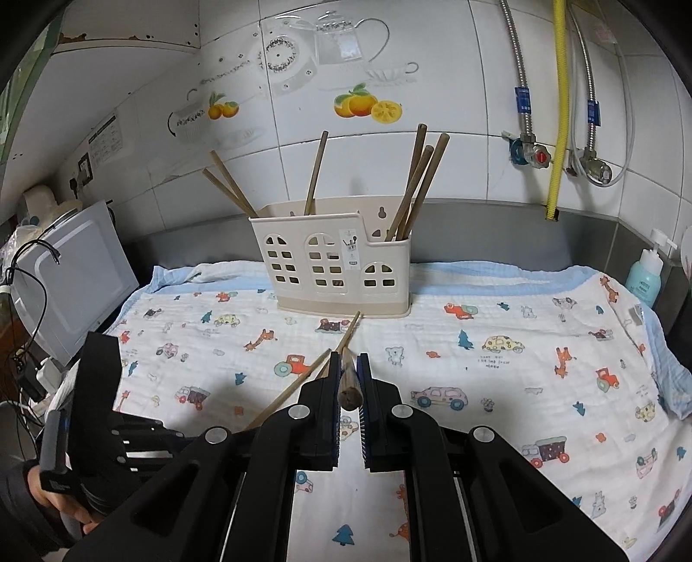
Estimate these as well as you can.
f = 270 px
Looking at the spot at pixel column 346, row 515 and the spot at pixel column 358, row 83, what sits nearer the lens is the spot at pixel column 346, row 515.
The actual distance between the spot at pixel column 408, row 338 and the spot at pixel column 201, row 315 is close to 32.8 cm.
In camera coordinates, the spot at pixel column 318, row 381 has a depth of 9.8 cm.
